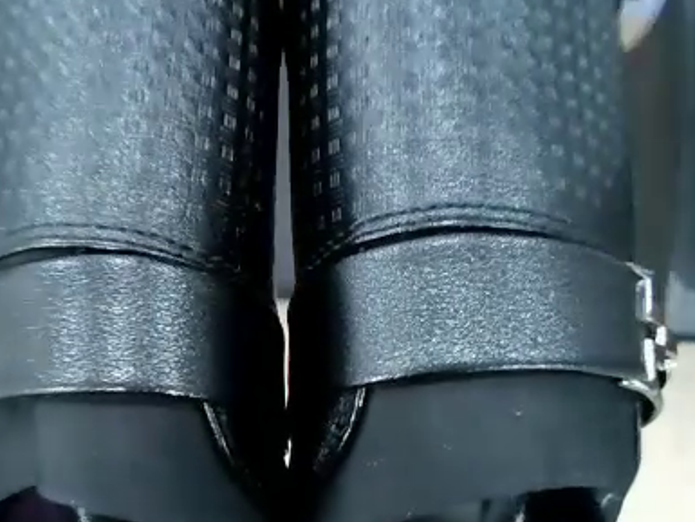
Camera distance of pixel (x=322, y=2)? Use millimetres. ~115 mm
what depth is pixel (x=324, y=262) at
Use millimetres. ~112 mm
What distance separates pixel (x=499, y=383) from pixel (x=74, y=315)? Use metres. ~0.066 m
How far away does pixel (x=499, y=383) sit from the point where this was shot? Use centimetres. ~9.7 cm
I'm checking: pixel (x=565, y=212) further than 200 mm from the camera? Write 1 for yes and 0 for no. 0
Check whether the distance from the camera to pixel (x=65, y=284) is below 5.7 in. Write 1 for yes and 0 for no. 1
